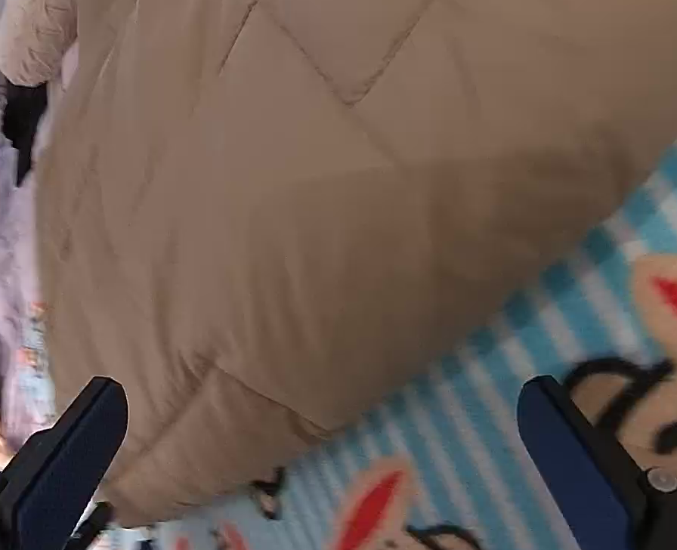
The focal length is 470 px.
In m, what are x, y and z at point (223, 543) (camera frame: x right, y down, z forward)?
(-0.080, 0.193, 0.285)

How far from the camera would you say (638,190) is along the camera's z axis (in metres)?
0.103

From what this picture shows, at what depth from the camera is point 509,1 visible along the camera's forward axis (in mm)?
87

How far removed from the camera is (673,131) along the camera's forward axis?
0.079 meters

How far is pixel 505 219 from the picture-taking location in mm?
101

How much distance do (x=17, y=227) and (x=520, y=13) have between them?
117.5cm

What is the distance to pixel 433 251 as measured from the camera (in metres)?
0.111

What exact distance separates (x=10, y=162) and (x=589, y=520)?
148.3cm

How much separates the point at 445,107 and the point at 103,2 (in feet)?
0.859

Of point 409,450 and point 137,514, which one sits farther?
point 137,514

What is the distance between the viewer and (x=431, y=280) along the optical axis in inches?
4.54

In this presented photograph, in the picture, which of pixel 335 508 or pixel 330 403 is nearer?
pixel 330 403

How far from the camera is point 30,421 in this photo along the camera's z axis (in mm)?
840

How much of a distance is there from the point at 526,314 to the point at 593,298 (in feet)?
0.071

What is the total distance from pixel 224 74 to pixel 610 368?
0.519 ft

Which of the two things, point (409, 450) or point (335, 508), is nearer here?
point (409, 450)

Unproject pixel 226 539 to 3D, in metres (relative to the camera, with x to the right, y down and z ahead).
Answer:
(-0.076, 0.185, 0.281)

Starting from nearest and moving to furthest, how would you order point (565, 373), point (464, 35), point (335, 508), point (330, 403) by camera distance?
point (464, 35) → point (565, 373) → point (330, 403) → point (335, 508)

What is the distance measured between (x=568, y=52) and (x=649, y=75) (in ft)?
0.062

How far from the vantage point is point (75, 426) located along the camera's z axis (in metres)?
0.085

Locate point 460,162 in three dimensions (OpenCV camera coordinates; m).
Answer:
(0.028, -0.025, 0.101)

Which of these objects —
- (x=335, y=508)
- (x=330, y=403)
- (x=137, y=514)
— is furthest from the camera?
(x=137, y=514)

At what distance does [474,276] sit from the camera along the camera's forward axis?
0.368 ft
